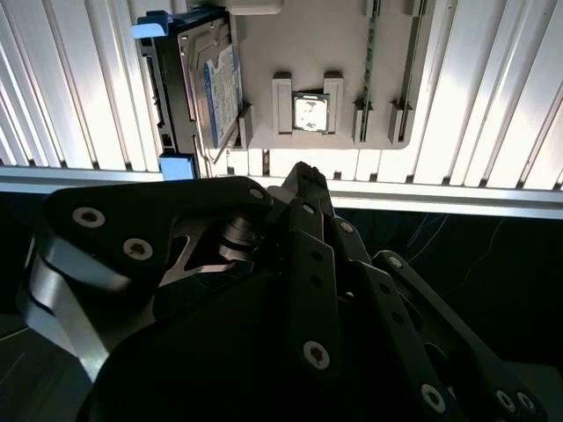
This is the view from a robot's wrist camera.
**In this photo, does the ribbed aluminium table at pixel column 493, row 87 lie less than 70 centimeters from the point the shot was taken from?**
yes

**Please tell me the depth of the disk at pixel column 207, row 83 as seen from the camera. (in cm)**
about 22.2 centimeters

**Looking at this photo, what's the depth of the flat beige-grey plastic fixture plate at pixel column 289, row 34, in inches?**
about 12.0 inches

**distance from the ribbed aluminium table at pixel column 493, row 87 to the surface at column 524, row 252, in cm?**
about 142.7 centimeters

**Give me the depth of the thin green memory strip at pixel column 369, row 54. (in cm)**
about 30.9 centimeters

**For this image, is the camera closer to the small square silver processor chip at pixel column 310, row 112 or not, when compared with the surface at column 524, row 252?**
yes

